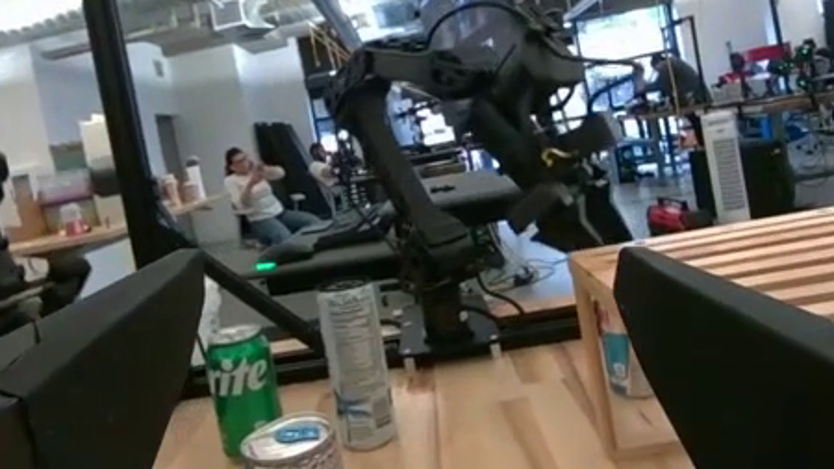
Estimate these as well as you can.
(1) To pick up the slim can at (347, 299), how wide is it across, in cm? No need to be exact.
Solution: Approx. 5 cm
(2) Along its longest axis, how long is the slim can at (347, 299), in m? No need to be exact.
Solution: Approx. 0.16 m
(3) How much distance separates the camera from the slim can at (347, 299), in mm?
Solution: Approx. 568 mm
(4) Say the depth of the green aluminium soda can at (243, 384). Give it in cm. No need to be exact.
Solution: Approx. 58 cm
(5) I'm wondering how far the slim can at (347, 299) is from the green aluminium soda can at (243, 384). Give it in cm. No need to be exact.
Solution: Approx. 13 cm
